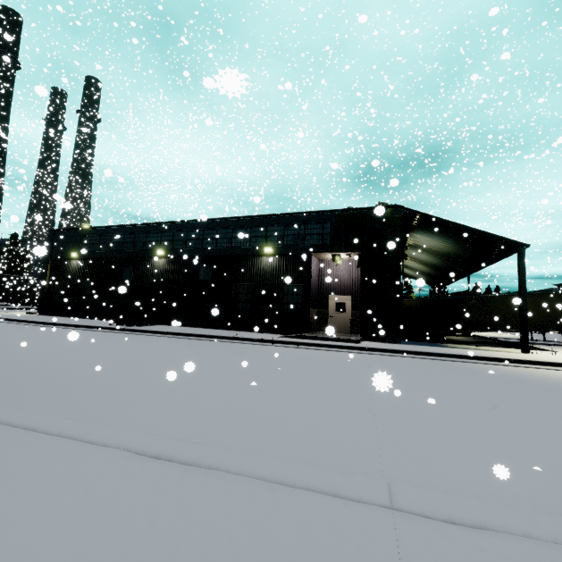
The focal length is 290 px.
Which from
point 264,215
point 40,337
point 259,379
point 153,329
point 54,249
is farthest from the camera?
point 54,249

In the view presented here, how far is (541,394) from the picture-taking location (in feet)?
23.3

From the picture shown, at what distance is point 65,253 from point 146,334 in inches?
640

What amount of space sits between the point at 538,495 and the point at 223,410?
13.5 feet

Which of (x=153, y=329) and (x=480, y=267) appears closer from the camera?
(x=153, y=329)

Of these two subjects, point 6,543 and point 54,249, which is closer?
point 6,543

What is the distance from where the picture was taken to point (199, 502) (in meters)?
2.18

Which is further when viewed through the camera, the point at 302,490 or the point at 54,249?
the point at 54,249

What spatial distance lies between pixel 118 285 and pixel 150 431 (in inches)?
887

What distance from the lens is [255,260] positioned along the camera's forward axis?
19.4 metres

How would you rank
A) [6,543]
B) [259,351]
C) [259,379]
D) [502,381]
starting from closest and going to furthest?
[6,543]
[259,379]
[502,381]
[259,351]

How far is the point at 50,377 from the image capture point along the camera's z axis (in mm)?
6512

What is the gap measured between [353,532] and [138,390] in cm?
512

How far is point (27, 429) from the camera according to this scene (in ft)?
10.7

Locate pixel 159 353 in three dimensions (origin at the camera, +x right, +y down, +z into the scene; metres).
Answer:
(-4.42, 2.63, 10.42)

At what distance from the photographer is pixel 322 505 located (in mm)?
2208

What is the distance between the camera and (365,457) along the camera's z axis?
3524 millimetres

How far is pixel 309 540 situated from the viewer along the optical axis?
6.14 feet

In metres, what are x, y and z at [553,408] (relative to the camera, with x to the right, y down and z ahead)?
(5.67, 2.66, 5.94)

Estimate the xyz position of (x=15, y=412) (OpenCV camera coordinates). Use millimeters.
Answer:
(-3356, 1660, 3639)

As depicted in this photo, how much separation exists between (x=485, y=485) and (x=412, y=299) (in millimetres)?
21952

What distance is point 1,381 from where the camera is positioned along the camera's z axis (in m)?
6.04

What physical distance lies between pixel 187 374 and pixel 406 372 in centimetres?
671
